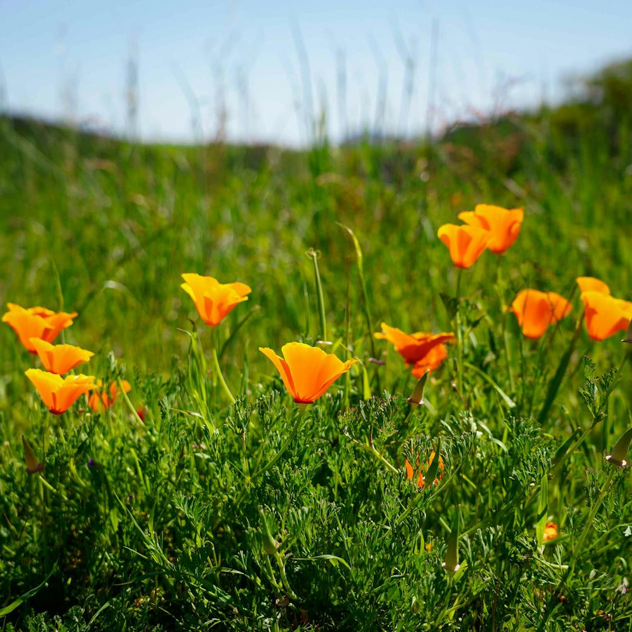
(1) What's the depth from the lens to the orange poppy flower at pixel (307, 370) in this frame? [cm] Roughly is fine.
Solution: 54 cm
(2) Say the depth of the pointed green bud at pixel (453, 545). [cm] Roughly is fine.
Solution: 53 cm
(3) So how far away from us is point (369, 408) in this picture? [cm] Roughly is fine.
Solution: 56 cm
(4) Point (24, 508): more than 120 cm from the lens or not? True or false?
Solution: false
